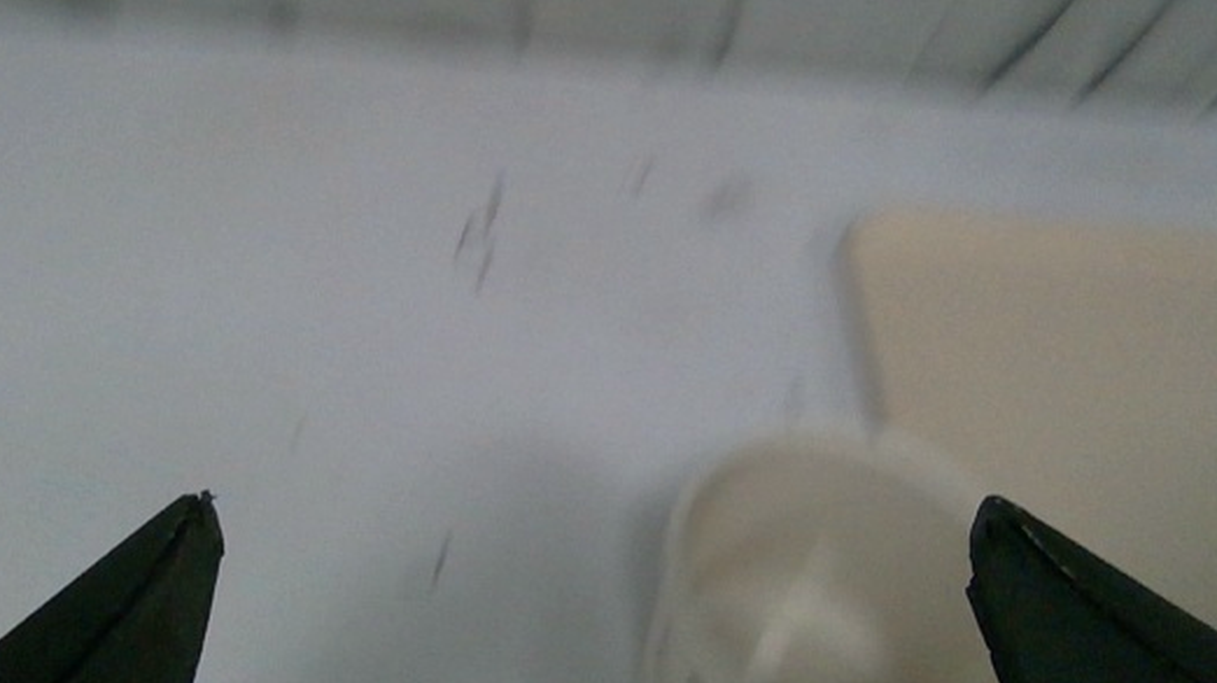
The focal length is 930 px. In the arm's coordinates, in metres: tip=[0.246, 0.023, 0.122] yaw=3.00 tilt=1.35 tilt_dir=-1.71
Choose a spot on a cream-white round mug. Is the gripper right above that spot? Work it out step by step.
Cream-white round mug: at (831, 639)
Spot straight below the gripper: below the picture
Error right in the picture ≈ 0.109 m
Error up in the picture ≈ 0.089 m
Picture right, in the arm's axes = (cos(yaw), sin(yaw)) = (cos(3.00), sin(3.00)) = (-0.990, 0.141)
Picture up, in the arm's axes = (-sin(yaw), cos(yaw)) = (-0.141, -0.990)
Move = error right × picture right + error up × picture up = 0.109 × (-0.990, 0.141) + 0.089 × (-0.141, -0.990) = (-0.120, -0.073) m
Goal = tip + move = (0.246, 0.023) + (-0.120, -0.073) = (0.126, -0.050) m
Length of the move = √((-0.120)² + (-0.073)²) = 0.140 m
Lined up (within 0.02 m)? 0.140 ≥ 0.02, so no
